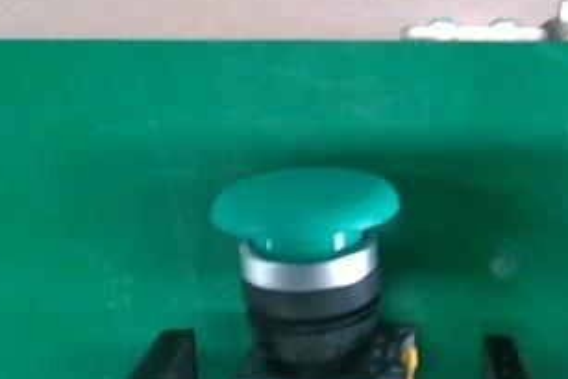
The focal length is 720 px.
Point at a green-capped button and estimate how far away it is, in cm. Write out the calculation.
Location: (300, 215)
Opposite edges: (211, 214), (395, 214)
Apparent size = 395 − 211 = 184 px
Physical size ≈ 3.7 cm
Distance = focal length × physical size ÷ apparent size = 720 × 3.7 ÷ 184 = 14.5 cm
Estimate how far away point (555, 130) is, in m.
0.161
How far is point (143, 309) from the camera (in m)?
0.174
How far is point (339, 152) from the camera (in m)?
0.166
